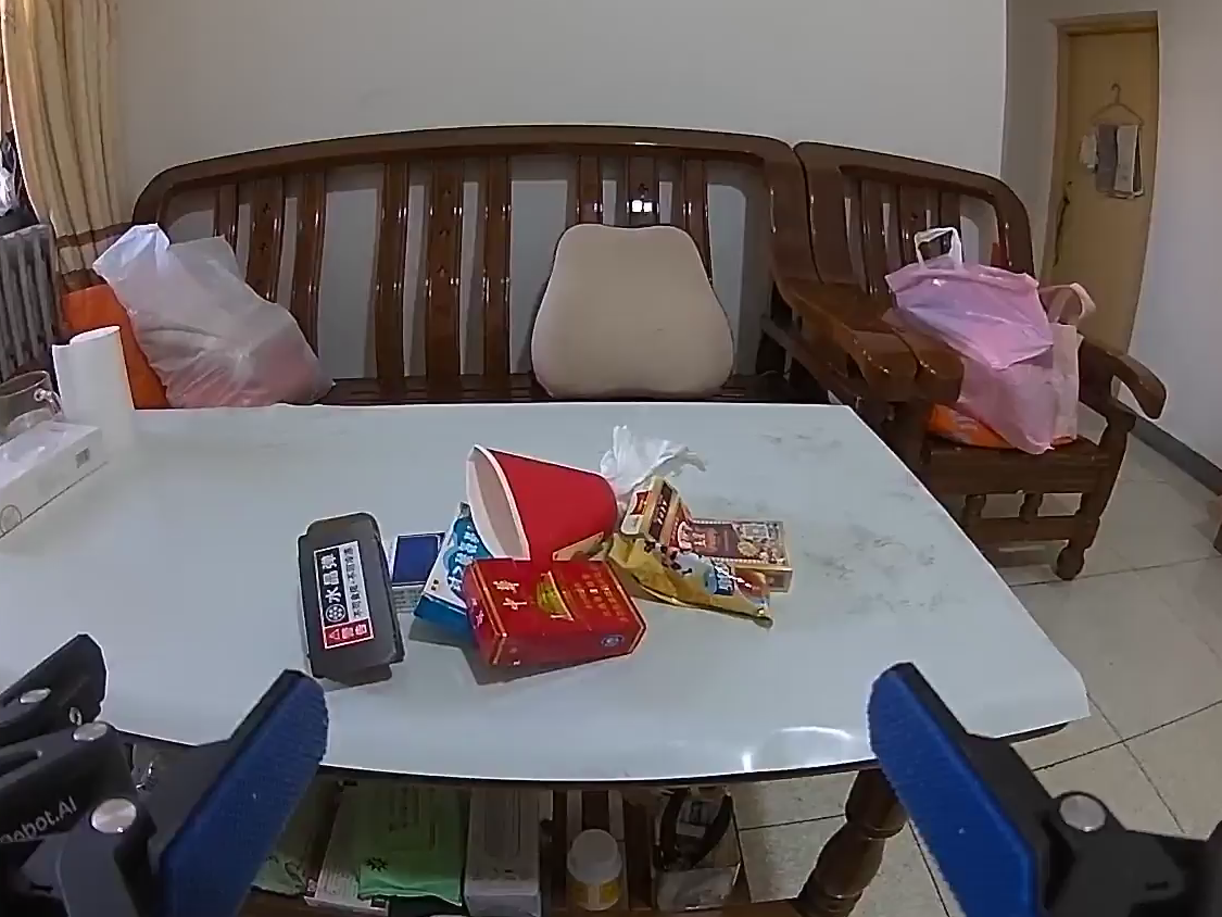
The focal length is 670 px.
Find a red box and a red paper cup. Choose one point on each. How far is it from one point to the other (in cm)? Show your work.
Red box: at (531, 612), depth ≈ 33.2 cm
Red paper cup: at (531, 509), depth ≈ 39.0 cm
Offset across the image ≈ 5.1 cm
Depth offset = 39.0 − 33.2 = 5.8 cm
Distance = √(offset across the image² + depth offset²) = √(5.1² + 5.8²) = 7.7 cm
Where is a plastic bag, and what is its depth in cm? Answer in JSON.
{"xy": [223, 347], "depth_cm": 104.1}
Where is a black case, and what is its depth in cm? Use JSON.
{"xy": [343, 577], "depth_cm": 35.3}
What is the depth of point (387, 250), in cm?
142.9
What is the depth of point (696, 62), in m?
1.354
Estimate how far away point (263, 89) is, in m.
1.292
